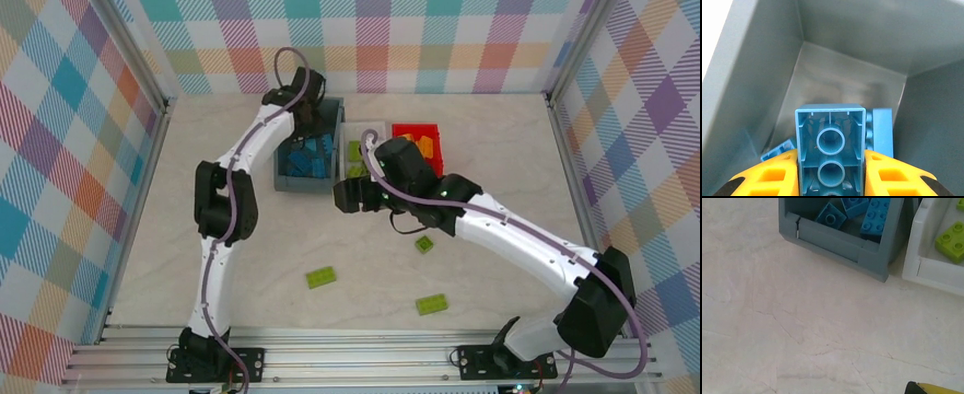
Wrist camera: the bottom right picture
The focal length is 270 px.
- the surface at [888, 276] depth estimate: 33.6 cm.
- the surface at [906, 296] depth estimate: 32.2 cm.
- the white bin seen at [955, 284] depth estimate: 27.5 cm.
- the surface at [845, 369] depth estimate: 31.5 cm.
- the table seen at [787, 337] depth estimate: 34.9 cm.
- the surface at [876, 284] depth estimate: 33.8 cm.
- est. distance the surface at [932, 229] to the table seen at [787, 337]: 21.3 cm.
